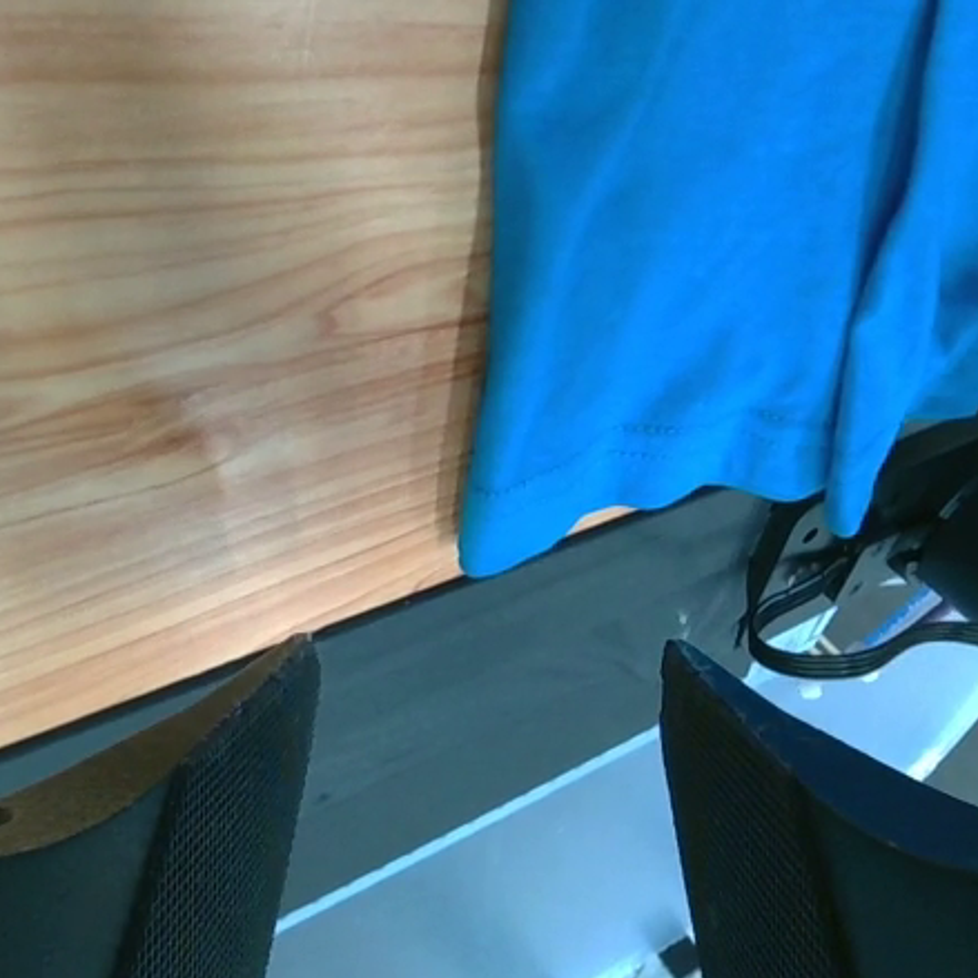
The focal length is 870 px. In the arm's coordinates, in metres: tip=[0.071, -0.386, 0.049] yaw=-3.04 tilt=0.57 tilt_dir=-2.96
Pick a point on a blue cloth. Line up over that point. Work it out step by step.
Blue cloth: pixel (760, 201)
Spot straight below the gripper: (376, 517)
Offset right in the image ≈ 0.079 m
Offset up in the image ≈ 0.049 m
Image right, in the arm's axes = (cos(yaw), sin(yaw)) = (cos(-3.04), sin(-3.04)) = (-0.995, -0.101)
Image up, in the arm's axes = (-sin(yaw), cos(yaw)) = (0.101, -0.995)
Move = offset right * image right + offset up * image up = 0.079 * (-0.995, -0.101) + 0.049 * (0.101, -0.995) = (-0.074, -0.057) m
New position = tip + move = (0.071, -0.386) + (-0.074, -0.057) = (-0.003, -0.443) m
Distance to move = sqrt((-0.074)^2 + (-0.057)^2) = 0.093 m
Lined up already (within 0.02 m)? 0.093 >= 0.02, so no
